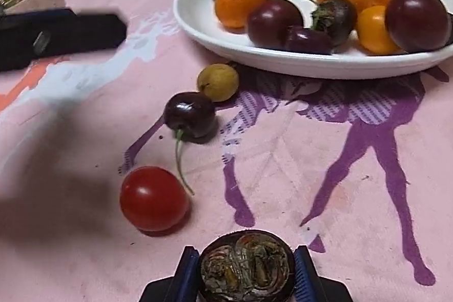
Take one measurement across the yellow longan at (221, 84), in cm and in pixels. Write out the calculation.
Physical size ≈ 2.6 cm
Edge pixels: (204, 67), (233, 96)
Apparent size = √((233 - 204)² + (96 - 67)²) = 41 px
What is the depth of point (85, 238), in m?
0.147
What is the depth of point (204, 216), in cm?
14.9
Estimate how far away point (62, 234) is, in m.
0.150
